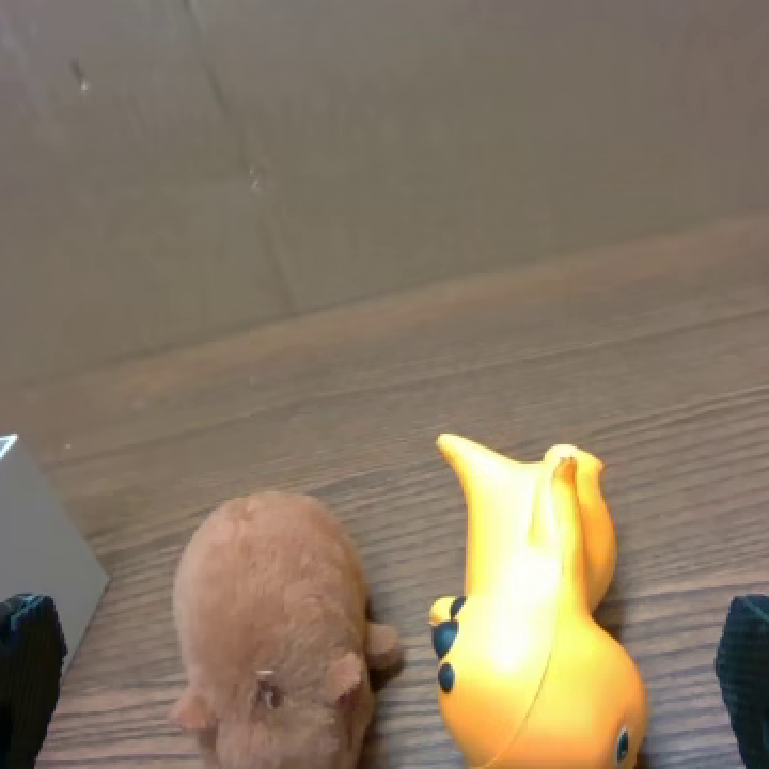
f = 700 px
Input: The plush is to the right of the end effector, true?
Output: No.
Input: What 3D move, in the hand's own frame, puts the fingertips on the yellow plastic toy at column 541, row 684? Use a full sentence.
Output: It's 4.8 centimeters to the right, 9.7 centimeters down and 7.9 centimeters forward in the gripper's frame.
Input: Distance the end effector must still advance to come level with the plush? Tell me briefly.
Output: 10.3 centimeters ahead.
